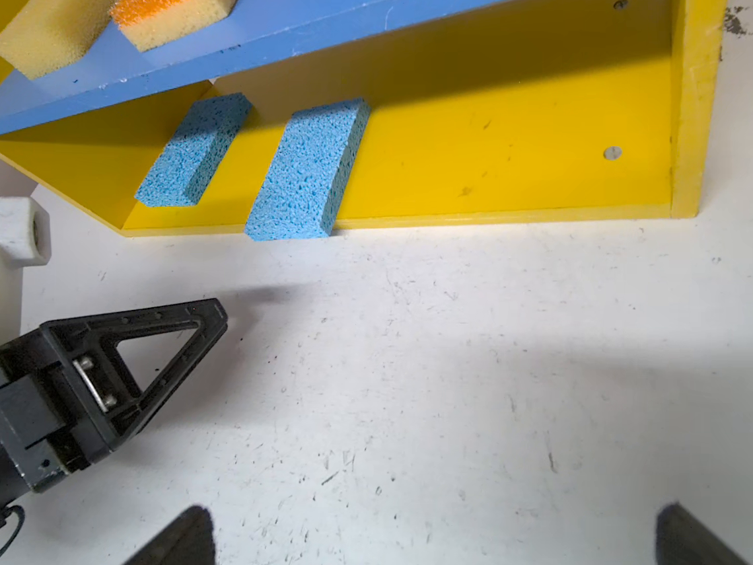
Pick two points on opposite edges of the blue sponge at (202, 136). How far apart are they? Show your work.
Real size ≈ 12.4 cm
Opposite edges: (161, 206), (228, 95)
Apparent size = √((228 - 161)² + (206 - 95)²) = 130 px
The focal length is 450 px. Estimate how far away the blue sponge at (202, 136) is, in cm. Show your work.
Distance = focal length · real size / apparent size = 450 · 12.4 / 130 = 42.9 cm
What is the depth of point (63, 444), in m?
0.206
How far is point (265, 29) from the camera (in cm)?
20.4
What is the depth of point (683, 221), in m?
0.236
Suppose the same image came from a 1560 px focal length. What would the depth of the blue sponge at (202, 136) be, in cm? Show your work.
Distance = focal length · real size / apparent size = 1560 · 12.4 / 130 = 148.8 cm
